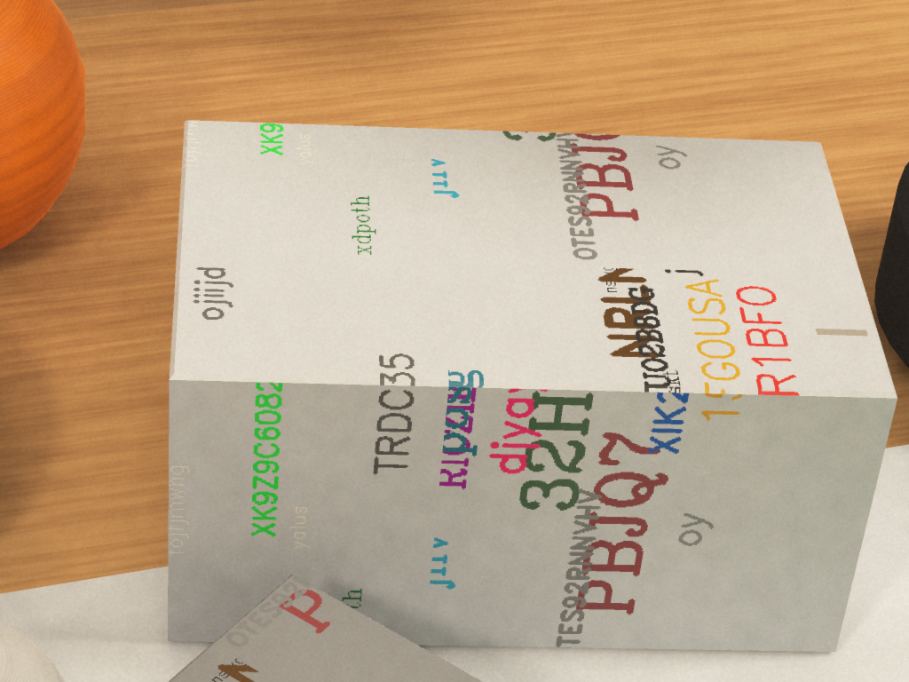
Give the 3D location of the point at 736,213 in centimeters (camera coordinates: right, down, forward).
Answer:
(5.4, -2.4, 46.9)

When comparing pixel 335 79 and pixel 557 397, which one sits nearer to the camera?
pixel 557 397

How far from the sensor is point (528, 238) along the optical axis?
1.502ft

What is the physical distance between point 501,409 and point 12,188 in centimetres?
13.9

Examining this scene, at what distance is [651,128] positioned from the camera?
2.004 feet

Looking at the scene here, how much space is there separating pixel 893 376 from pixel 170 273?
161 mm

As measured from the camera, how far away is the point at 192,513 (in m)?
0.438

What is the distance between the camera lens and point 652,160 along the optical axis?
1.579 feet

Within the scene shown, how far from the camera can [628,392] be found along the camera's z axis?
0.426 meters

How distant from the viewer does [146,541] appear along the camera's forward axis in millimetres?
482

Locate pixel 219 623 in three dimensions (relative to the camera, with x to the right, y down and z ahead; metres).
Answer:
(-0.043, 0.052, 0.456)

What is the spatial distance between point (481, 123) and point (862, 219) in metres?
0.096

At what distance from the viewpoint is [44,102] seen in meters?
0.513

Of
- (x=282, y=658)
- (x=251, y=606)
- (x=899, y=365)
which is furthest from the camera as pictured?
(x=899, y=365)

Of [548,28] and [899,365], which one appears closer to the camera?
[899,365]

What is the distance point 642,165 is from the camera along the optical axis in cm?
48.0

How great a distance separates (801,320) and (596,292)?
0.122ft
